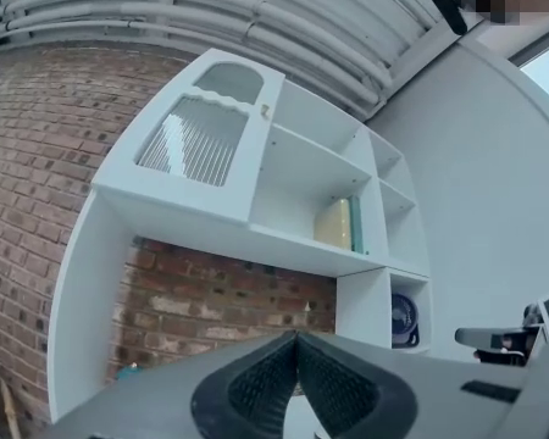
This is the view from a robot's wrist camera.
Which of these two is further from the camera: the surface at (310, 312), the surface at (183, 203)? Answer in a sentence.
Comparing the surface at (183, 203) and the surface at (310, 312), the more distant object is the surface at (310, 312).

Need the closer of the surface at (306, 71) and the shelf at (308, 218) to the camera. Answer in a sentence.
Between the surface at (306, 71) and the shelf at (308, 218), the one that comes first in depth is the shelf at (308, 218).

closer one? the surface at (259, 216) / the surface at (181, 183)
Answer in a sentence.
In this photo, of the surface at (259, 216) and the surface at (181, 183), the one closer to the camera is the surface at (181, 183).

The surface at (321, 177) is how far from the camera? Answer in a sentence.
Judging by eye, the surface at (321, 177) is 66.2 cm from the camera.

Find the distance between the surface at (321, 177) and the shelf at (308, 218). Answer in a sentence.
The 3D distance between the surface at (321, 177) and the shelf at (308, 218) comes to 17.5 cm.

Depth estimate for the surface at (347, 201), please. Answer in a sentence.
The range from the camera to the surface at (347, 201) is 62.1 cm.

